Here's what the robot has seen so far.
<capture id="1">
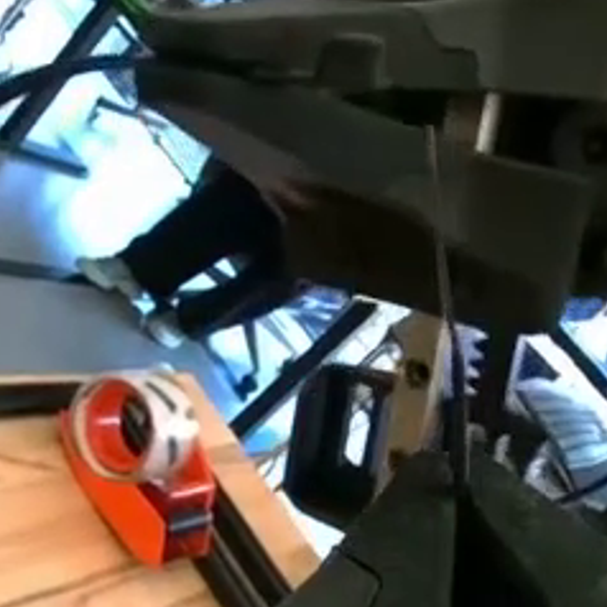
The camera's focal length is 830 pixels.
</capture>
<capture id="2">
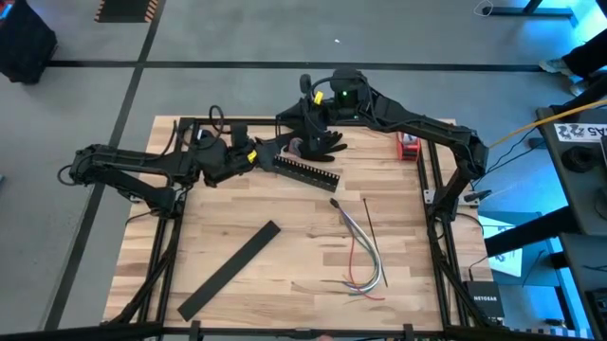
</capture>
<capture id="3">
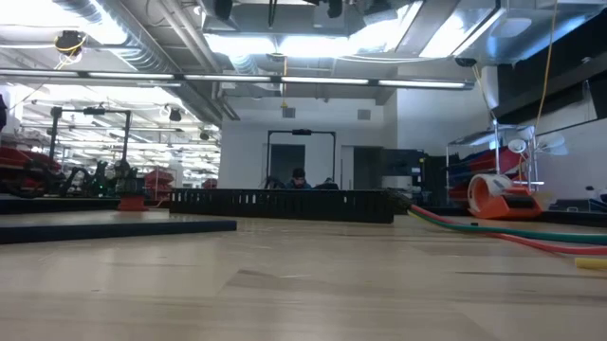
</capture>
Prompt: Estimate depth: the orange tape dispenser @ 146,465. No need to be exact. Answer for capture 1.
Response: about 659 mm

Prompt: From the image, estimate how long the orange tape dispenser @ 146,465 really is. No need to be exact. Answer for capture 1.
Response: about 157 mm

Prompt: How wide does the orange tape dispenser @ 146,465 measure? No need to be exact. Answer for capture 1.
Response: about 106 mm

